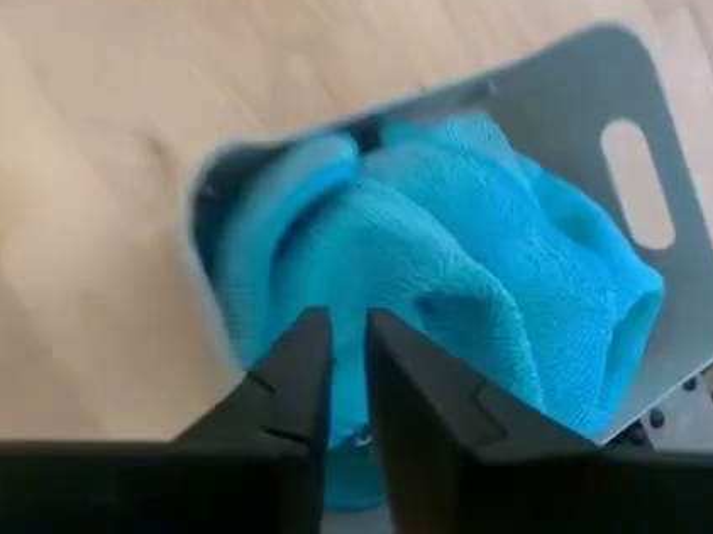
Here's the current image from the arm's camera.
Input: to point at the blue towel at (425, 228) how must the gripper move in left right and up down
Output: Right 2.3 centimeters, up 0.5 centimeters
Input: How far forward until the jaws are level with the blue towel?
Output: 4.2 centimeters
